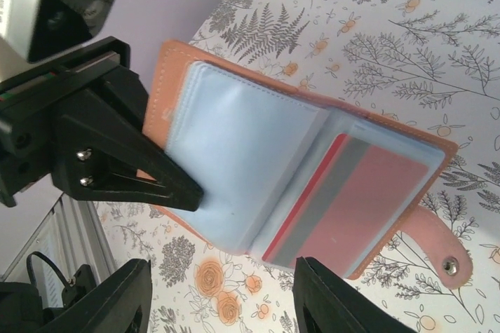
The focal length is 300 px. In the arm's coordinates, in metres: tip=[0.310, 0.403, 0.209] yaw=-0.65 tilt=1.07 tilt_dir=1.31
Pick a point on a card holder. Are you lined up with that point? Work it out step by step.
Card holder: at (314, 173)
Going straight down, the gripper lands at: (374, 309)
Error right in the picture ≈ 0.019 m (as if seen from straight overhead; perspective puts the point's pixel left of the landing spot)
Error up in the picture ≈ 0.048 m
Picture right, in the arm's axes = (cos(yaw), sin(yaw)) = (cos(-0.65), sin(-0.65)) = (0.796, -0.605)
Picture up, in the arm's axes = (-sin(yaw), cos(yaw)) = (0.605, 0.796)
Move = error right × picture right + error up × picture up = 0.019 × (0.796, -0.605) + 0.048 × (0.605, 0.796) = (0.044, 0.027) m
Goal = tip + move = (0.310, 0.403) + (0.044, 0.027) = (0.354, 0.430) m
Length of the move = √(0.044² + 0.027²) = 0.052 m
Lined up (within 0.02 m)? 0.052 ≥ 0.02, so no
